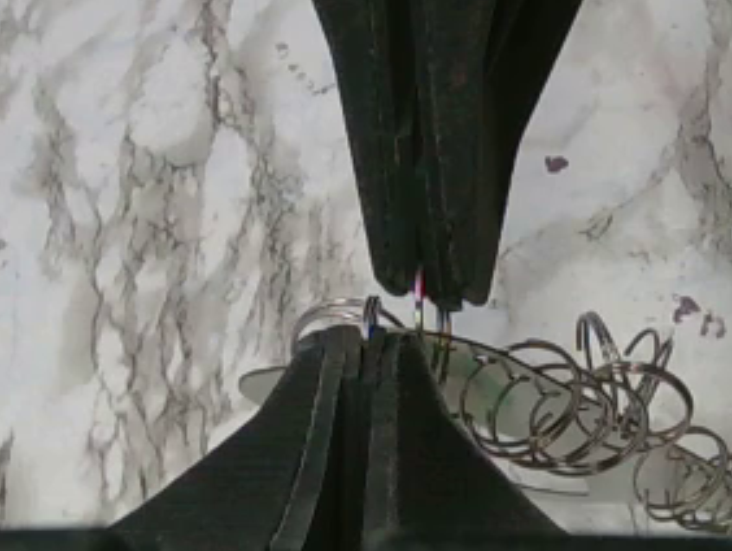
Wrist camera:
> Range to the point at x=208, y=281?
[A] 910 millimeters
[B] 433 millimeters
[B] 433 millimeters
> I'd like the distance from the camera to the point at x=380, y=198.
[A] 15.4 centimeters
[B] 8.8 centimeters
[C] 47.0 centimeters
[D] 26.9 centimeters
[A] 15.4 centimeters
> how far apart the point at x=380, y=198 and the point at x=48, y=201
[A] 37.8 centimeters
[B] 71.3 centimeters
[A] 37.8 centimeters
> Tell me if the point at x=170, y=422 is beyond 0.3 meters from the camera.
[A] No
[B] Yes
[B] Yes
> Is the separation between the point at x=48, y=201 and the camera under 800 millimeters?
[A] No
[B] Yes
[B] Yes
